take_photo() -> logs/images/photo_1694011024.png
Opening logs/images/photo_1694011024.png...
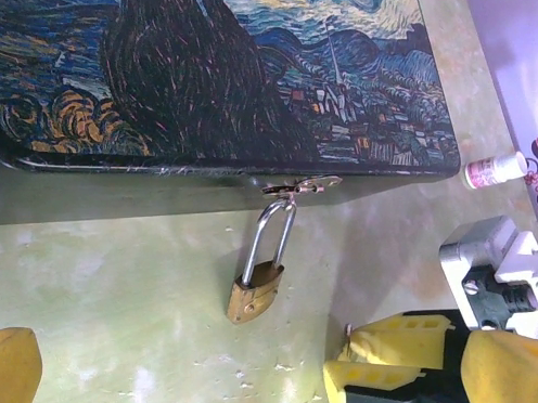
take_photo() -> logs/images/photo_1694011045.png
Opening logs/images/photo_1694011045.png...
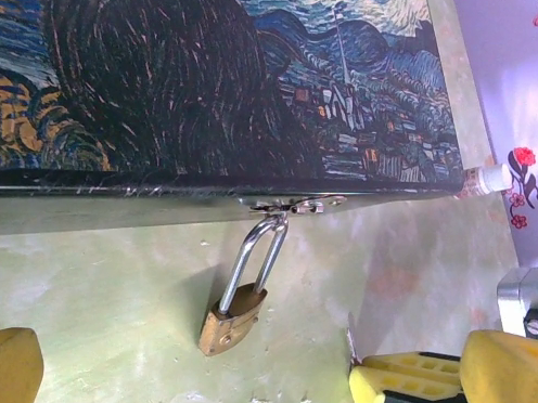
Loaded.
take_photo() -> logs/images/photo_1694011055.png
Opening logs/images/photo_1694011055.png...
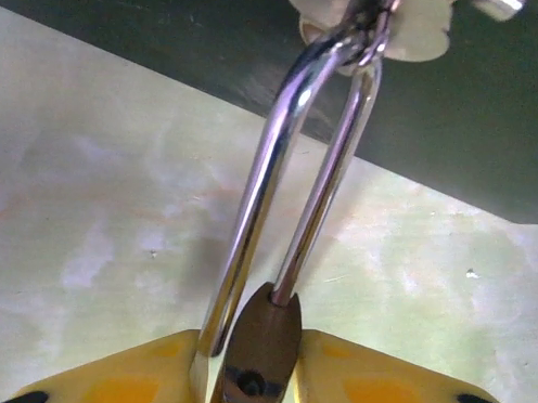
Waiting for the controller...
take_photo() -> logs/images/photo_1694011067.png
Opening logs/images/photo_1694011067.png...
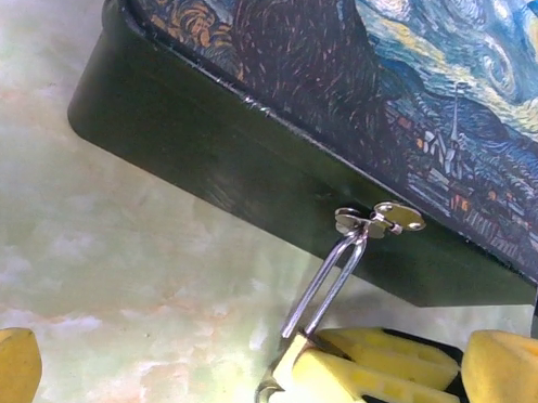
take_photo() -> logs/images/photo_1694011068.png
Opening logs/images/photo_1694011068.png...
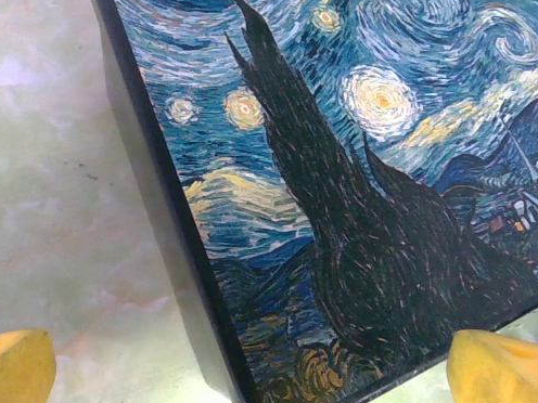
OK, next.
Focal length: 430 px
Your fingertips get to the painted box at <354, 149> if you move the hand 0.036 metres right, 0.012 metres up and 0.071 metres forward.
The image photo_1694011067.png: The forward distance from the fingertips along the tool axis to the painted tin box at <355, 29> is 0.101 metres.
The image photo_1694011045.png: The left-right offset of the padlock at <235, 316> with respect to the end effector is 0.007 metres left.
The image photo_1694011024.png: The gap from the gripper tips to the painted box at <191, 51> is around 0.087 metres.
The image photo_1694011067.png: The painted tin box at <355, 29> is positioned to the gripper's right.
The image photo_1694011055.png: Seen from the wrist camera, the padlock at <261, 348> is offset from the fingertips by 0.002 metres right.
